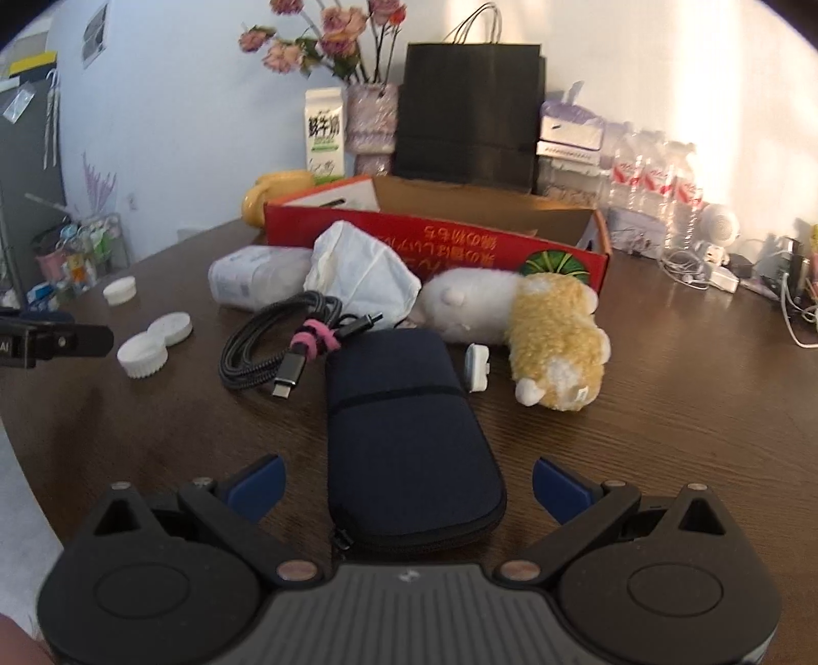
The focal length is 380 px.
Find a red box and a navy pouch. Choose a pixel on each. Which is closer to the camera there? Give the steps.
Red box: pixel (435, 241), depth ≈ 29.6 cm
Navy pouch: pixel (404, 430), depth ≈ 16.1 cm
Depths: 16.1 < 29.6
Answer: navy pouch
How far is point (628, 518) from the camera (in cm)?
7.5
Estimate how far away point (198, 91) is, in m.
0.826
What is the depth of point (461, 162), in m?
0.597
